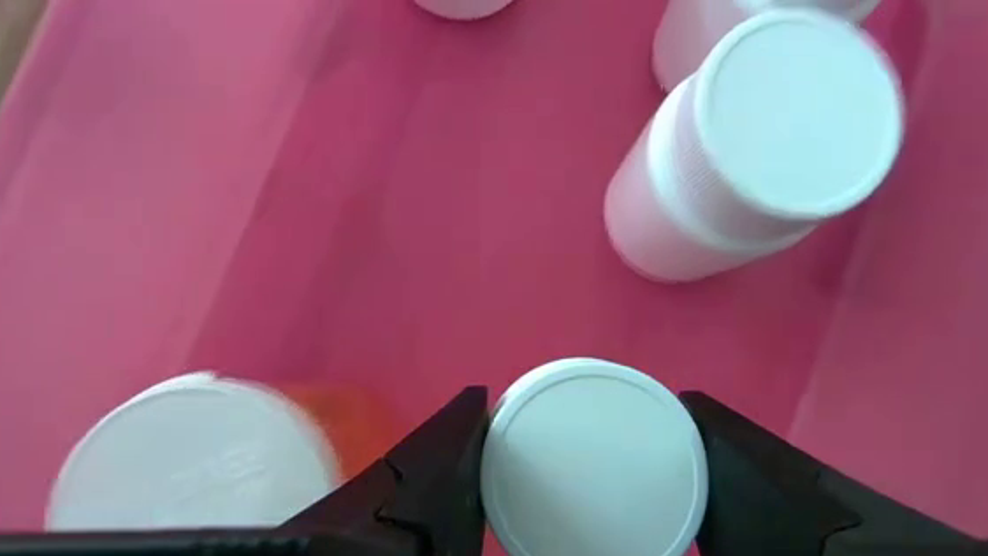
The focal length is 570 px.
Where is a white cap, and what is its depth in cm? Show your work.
Location: (187, 467)
Edge pixels: (69, 454), (330, 446)
Span in the image = sqrt((330 - 69)^2 + (454 - 446)^2) = 261 px
True span ≈ 4.2 cm
Distance from the camera = focal length * true span / span in the image = 570 * 4.2 / 261 = 9.2 cm
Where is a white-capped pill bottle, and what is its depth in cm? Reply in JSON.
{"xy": [593, 475], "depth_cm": 8.7}
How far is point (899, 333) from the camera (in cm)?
16.6
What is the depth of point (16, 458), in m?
0.154
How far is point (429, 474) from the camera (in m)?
0.071
